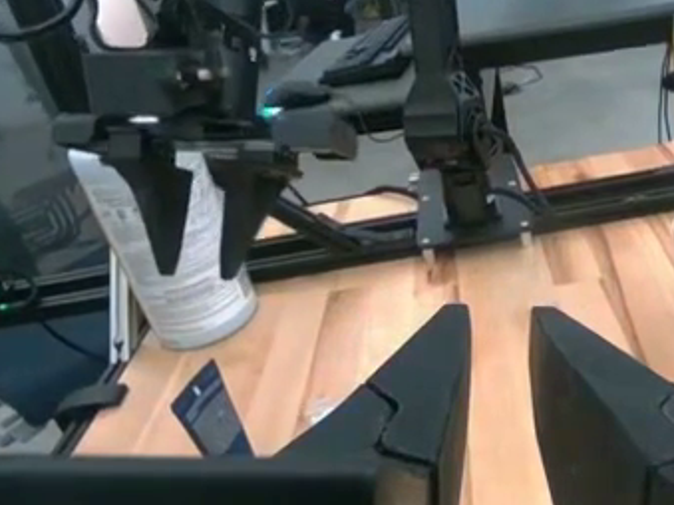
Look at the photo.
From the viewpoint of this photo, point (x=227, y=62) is 38.3 centimetres away.
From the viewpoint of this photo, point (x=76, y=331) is 88.9 centimetres away.
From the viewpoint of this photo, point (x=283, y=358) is 62.1 centimetres away.
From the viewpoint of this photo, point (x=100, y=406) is 63.2 centimetres away.
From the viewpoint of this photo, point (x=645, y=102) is 311.5 centimetres away.
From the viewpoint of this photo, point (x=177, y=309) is 65.3 centimetres away.
